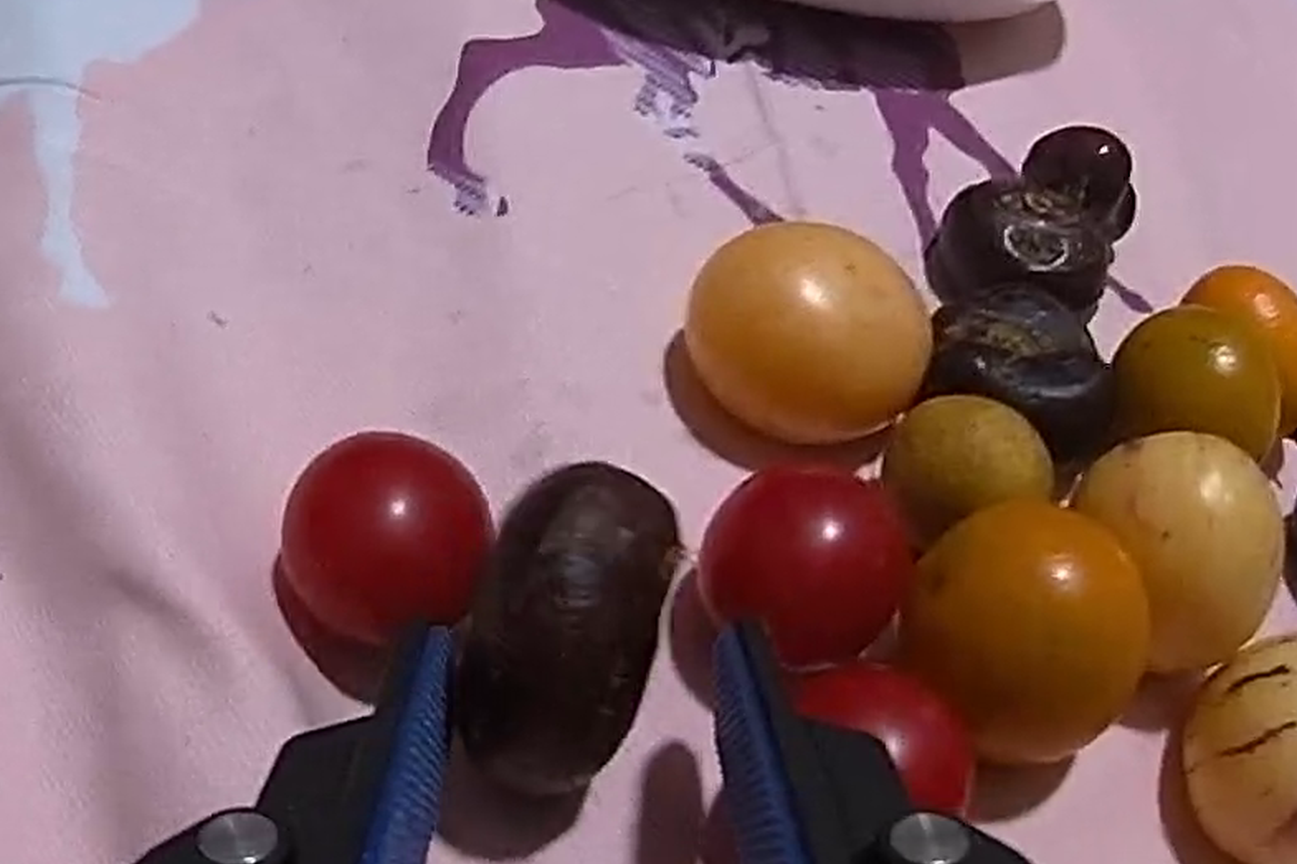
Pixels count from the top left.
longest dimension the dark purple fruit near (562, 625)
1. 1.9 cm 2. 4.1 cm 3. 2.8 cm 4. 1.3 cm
2
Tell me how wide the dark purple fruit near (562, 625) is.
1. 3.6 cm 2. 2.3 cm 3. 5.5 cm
2
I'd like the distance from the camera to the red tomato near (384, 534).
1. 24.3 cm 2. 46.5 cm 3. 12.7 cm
3
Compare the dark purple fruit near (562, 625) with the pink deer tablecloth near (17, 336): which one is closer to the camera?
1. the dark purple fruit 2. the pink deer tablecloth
1
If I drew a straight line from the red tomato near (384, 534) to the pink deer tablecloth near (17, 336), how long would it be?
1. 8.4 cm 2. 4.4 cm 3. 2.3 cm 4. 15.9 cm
1
